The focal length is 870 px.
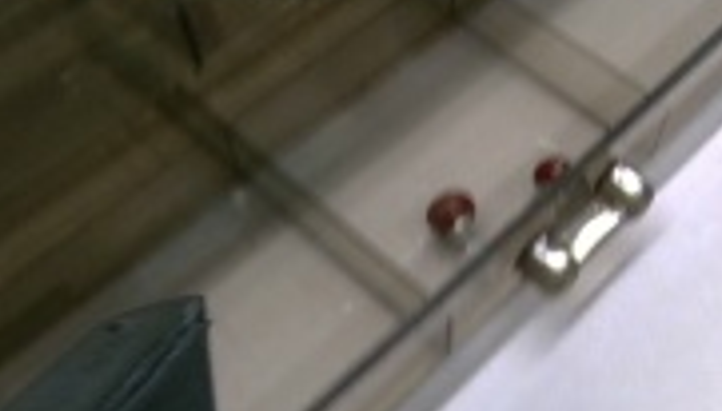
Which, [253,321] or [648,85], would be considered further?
[648,85]

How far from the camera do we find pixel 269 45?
215 millimetres

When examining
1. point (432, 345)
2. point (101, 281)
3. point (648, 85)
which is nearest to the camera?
point (432, 345)

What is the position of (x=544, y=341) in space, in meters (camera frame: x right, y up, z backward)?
(0.039, -0.029, -0.179)

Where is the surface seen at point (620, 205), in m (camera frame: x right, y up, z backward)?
(0.054, 0.000, -0.177)

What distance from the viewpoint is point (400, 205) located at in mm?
200

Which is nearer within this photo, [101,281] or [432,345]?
[432,345]

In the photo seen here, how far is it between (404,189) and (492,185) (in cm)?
2.0

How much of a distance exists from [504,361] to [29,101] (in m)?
0.101

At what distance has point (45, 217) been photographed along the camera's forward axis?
20.1 centimetres

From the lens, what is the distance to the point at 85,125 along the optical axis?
0.542ft

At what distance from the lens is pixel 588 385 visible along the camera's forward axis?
0.172m

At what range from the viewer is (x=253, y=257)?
19.4cm

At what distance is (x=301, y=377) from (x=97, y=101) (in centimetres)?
6.5

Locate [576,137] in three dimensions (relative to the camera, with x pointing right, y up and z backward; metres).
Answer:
(0.052, 0.016, -0.207)

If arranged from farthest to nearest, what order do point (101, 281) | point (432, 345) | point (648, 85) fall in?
point (648, 85) → point (101, 281) → point (432, 345)

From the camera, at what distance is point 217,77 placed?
21.0cm

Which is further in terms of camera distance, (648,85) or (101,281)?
(648,85)

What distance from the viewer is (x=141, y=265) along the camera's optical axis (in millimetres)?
195

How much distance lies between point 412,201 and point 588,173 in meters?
0.045

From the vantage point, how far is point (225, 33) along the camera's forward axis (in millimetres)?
177

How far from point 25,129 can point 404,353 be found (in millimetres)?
76

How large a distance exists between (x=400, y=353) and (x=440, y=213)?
4.1 cm
